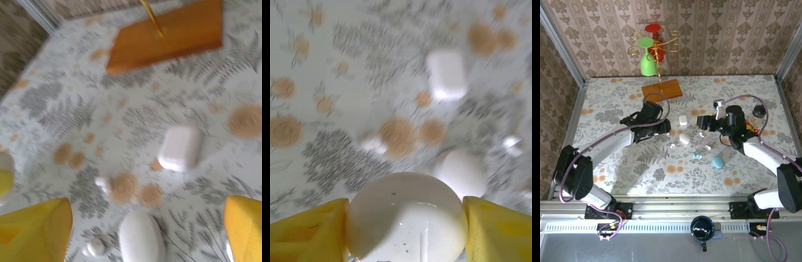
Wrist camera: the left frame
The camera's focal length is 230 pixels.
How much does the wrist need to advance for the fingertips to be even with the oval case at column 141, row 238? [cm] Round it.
roughly 8 cm
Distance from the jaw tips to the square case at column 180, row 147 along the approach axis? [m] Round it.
roughly 0.16 m
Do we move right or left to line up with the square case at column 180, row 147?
right
